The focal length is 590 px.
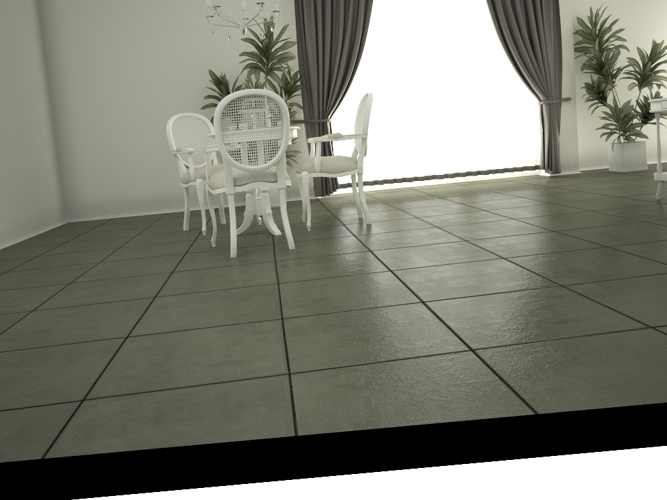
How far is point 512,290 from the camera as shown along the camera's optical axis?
101 inches

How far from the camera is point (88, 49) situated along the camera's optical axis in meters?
6.60

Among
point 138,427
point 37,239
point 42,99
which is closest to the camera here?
point 138,427

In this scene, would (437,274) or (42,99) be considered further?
(42,99)

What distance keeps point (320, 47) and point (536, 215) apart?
346cm

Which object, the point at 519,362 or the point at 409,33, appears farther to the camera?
the point at 409,33

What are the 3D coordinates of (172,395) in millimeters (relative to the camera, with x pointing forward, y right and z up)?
(1777, -473, -425)

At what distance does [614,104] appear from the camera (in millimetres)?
7003

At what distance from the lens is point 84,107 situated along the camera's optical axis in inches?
264

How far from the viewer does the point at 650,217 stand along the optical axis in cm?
396

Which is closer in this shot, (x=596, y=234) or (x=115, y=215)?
(x=596, y=234)

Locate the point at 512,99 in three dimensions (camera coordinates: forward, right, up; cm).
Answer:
(720, 223, 187)

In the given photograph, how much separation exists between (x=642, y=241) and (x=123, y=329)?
271 centimetres

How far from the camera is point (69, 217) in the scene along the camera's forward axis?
692cm

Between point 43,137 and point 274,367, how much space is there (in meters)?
5.60

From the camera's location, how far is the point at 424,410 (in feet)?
5.09

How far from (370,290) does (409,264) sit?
0.52m

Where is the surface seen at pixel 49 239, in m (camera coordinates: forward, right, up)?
(5.49, -2.65, 0.09)

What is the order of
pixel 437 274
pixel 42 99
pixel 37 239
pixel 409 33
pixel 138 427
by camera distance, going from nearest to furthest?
pixel 138 427
pixel 437 274
pixel 37 239
pixel 42 99
pixel 409 33

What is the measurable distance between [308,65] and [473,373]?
560 centimetres

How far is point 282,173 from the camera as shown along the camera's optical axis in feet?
12.7

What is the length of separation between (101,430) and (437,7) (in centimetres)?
663

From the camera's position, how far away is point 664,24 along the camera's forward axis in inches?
303
